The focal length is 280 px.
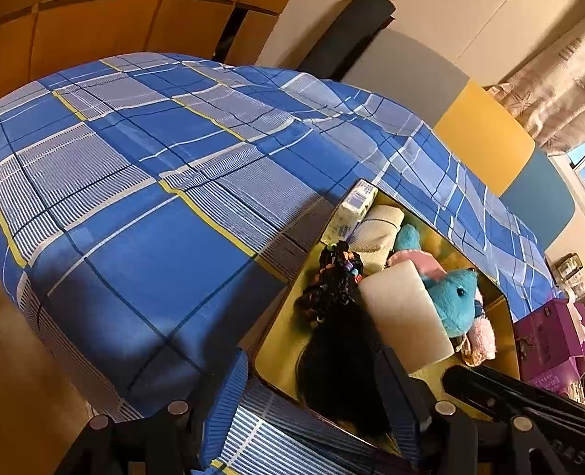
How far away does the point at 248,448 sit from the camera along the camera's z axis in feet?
0.45

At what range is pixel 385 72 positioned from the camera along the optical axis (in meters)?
0.88

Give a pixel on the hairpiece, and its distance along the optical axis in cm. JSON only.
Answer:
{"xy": [339, 347], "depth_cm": 18.5}

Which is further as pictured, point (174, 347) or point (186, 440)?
point (174, 347)

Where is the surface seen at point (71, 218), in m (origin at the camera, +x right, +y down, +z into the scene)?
(-0.190, -0.024, 0.187)

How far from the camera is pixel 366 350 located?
0.597 feet

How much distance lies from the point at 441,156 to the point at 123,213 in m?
0.76

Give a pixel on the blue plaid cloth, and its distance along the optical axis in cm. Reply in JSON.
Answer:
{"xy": [133, 187], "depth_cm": 23.8}

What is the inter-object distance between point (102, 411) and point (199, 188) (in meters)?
0.22

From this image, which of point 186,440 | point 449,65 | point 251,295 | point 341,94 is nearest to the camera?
point 186,440

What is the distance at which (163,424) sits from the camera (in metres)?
0.06

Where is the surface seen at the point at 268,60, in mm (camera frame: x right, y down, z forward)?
(-134, -930, 1258)

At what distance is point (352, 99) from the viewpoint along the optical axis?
73.5 cm

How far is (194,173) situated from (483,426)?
1.017 feet

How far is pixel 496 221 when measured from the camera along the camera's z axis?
0.76 metres

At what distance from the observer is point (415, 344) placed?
0.670ft

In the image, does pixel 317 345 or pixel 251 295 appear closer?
pixel 317 345

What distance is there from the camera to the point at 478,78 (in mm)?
898

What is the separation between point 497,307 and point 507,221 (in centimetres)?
67.9
